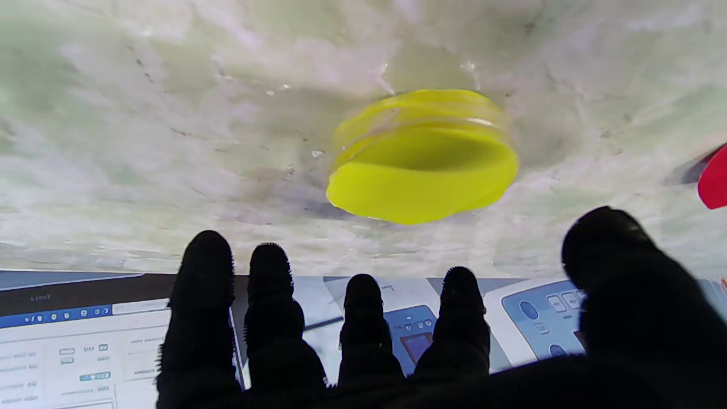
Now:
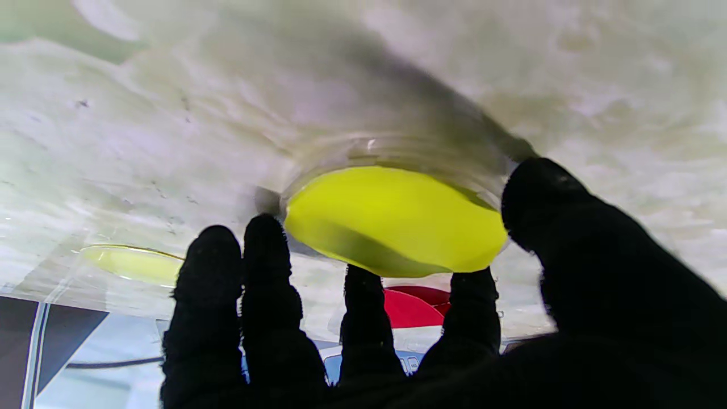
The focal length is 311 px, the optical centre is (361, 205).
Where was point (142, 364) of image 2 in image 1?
[324, 326]
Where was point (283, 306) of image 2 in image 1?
on the gripper
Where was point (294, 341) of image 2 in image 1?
on the gripper
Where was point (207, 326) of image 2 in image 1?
on the gripper
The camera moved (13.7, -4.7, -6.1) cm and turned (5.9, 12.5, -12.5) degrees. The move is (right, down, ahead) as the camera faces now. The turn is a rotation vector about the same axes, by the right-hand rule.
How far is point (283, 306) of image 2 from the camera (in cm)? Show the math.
Match in image 1: it moves with the camera, so can't triangulate
Depth by eye ≈ 11.0 cm
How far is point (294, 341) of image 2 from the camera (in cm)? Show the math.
Match in image 1: it moves with the camera, so can't triangulate
Depth by eye ≈ 9.9 cm
